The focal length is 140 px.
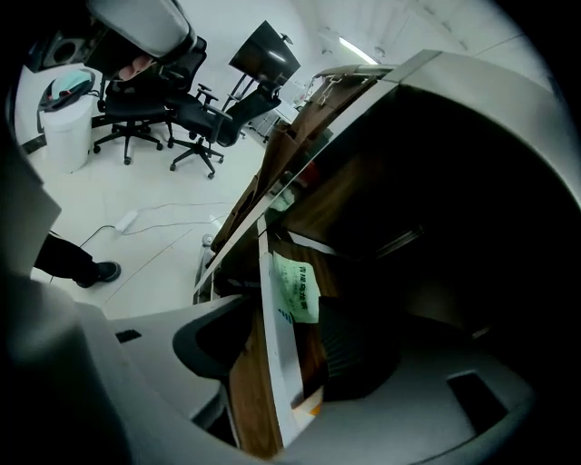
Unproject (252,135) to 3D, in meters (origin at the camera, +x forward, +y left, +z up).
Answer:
(2.653, 0.804, 2.142)

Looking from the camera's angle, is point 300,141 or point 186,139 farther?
point 186,139

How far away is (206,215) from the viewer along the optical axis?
941mm

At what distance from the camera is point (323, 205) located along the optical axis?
7.87 inches

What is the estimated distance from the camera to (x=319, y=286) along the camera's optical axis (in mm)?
211

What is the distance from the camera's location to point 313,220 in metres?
0.227

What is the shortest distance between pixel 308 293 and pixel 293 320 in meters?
0.039

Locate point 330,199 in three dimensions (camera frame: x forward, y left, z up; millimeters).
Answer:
(190, -61, 46)

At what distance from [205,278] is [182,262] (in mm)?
444

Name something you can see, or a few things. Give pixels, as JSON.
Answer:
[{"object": "thin white-edged box", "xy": [277, 363]}]

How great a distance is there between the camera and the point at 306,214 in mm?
212

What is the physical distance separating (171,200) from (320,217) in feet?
3.554

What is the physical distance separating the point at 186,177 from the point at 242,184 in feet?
1.962

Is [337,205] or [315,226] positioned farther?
[315,226]

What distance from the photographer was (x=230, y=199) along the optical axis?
120.3cm

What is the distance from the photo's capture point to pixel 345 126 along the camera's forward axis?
0.100 metres

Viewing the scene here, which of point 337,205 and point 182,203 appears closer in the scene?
point 337,205

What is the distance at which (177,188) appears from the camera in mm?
875
